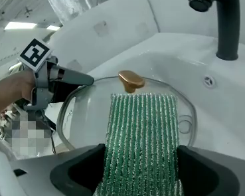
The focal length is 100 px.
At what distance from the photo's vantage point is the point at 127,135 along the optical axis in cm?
8.8

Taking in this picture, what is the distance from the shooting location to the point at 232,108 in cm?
11.5

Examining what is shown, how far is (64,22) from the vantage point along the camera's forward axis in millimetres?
407

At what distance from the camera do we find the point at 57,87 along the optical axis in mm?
248

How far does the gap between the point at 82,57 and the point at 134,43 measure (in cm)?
25.5

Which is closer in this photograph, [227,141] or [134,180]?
[134,180]

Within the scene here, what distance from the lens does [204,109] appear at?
0.187m

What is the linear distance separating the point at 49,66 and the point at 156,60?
0.307m

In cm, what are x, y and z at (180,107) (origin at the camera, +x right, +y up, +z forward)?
(15.8, -2.6, 24.5)

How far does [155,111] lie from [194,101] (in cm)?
19.3

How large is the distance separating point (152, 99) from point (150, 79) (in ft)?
0.876

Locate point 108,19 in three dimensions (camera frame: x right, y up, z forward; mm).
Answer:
(-75, 340, 377)

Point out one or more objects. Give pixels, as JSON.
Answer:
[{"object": "black tap", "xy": [222, 0]}]

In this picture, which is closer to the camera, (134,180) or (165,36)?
(134,180)

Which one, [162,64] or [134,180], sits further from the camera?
[162,64]

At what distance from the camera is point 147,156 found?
76 mm

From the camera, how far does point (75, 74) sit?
0.778 feet

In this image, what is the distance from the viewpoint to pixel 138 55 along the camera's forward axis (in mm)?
344
